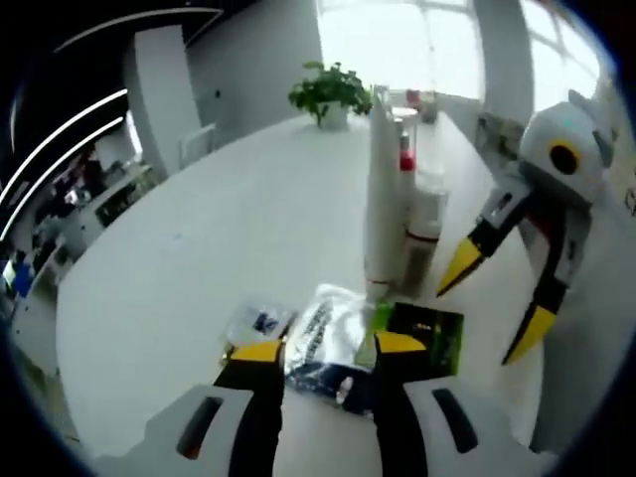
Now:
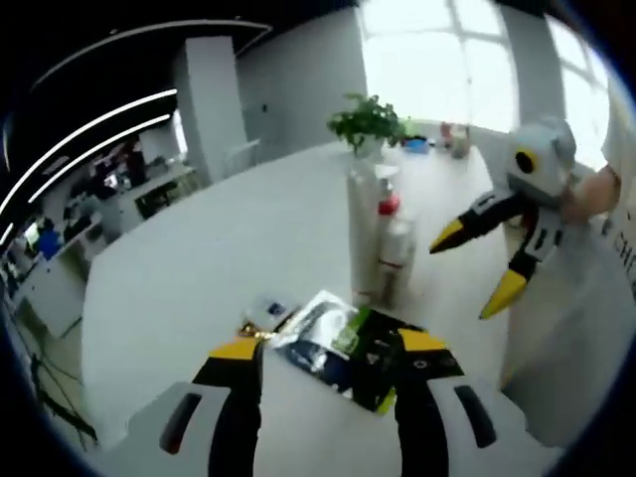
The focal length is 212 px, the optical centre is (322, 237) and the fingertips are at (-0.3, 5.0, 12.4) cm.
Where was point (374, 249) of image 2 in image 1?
[400, 219]
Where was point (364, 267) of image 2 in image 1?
[384, 246]
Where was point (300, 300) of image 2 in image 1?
[295, 305]
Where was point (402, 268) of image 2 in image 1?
[436, 243]
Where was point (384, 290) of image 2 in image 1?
[406, 274]
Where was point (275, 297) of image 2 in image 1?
[261, 305]
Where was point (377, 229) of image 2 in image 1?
[404, 189]
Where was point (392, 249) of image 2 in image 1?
[423, 218]
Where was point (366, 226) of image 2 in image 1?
[393, 184]
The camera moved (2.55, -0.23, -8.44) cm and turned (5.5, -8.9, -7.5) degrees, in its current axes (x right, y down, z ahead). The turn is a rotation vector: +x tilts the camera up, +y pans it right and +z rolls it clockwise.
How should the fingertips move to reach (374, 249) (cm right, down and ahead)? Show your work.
Match in image 1: (400, 219)
Lens distortion: small
With the camera's turn undone = (400, 219) rotated by (-5.5, 8.9, 7.5) degrees = (440, 252)
Disparity in x = 440 - 374 = 66 px
Pixels from centre = 440 - 322 = 118 px
Depth = (focal length · move right - pixels from centre · move ahead) / disparity = (212 · 2.55 - 118 · (-8.44)) / 66 = (540.6 - (-995.92)) / 66 = 1536.52 / 66 = 23.3 cm
Right of the camera = (x - centre x) · depth / focal length = (374 - 322) · 23.3 / 212 = 5.7 cm
Down from the camera = (y - centre y) · depth / focal length = (249 - 237) · 23.3 / 212 = 1.3 cm
From the fingertips = (right, down, depth) - fingertips = (5.7, 1.3, 23.3) - (-0.3, 5.0, 12.4) = (6.0, -3.7, 10.9) cm
If I closed now, would that point be between the fingertips? no
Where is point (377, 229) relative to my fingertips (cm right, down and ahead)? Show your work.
Match in image 1: (404, 189)
Lens distortion: small
With the camera's turn undone = (404, 189) rotated by (-5.5, 8.9, 7.5) degrees = (448, 221)
Disparity in x = 448 - 377 = 71 px
Pixels from centre = 448 - 322 = 126 px
Depth = (focal length · move right - pixels from centre · move ahead) / disparity = (212 · 2.55 - 126 · (-8.44)) / 71 = (540.6 - (-1063.44)) / 71 = 1604.04 / 71 = 22.6 cm
Right of the camera ≈ 5.9 cm
Down from the camera ≈ -1.0 cm
From the fingertips = (right, down, depth) - fingertips = (5.9, -1.0, 22.6) - (-0.3, 5.0, 12.4) = (6.2, -6.0, 10.2) cm
If I closed now, would that point be between the fingertips? no
